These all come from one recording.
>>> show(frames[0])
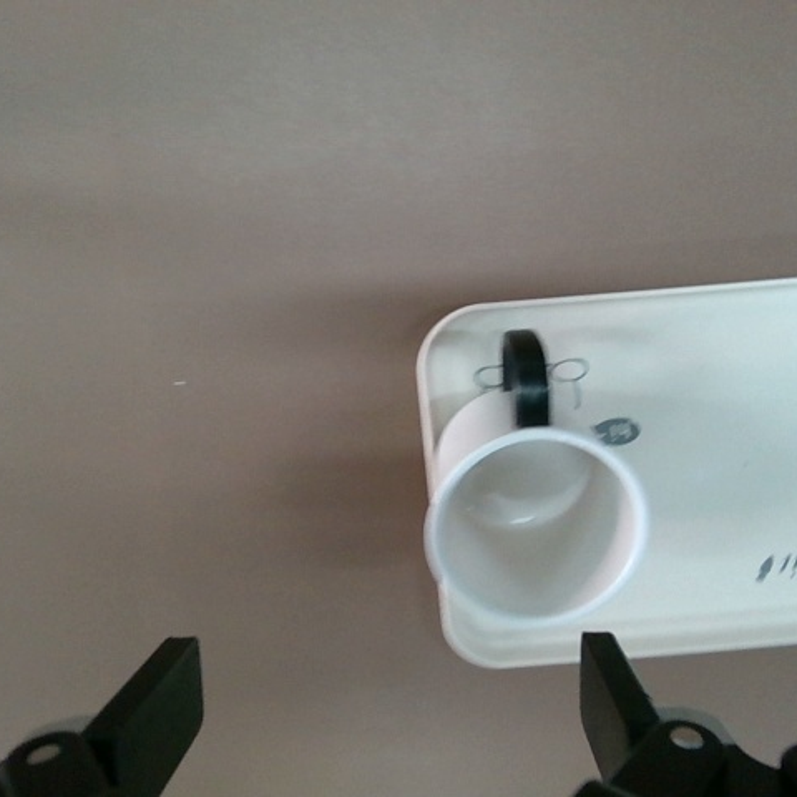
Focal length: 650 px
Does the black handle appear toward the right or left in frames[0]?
right
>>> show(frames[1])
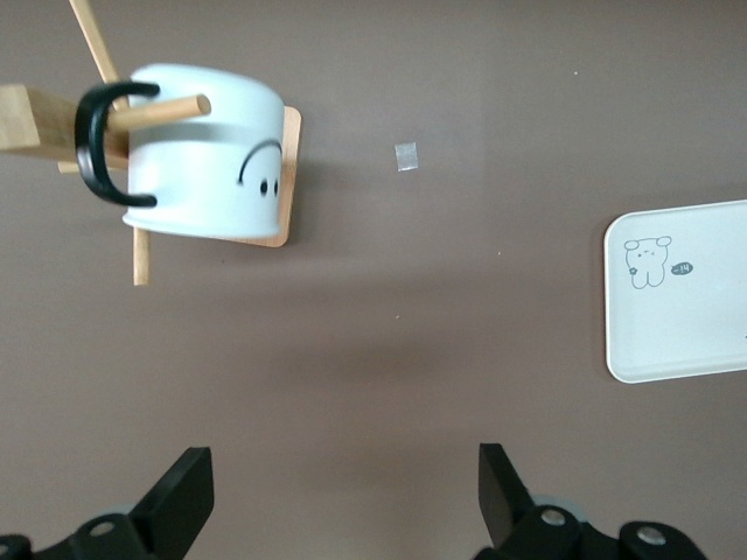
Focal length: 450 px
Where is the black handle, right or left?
left
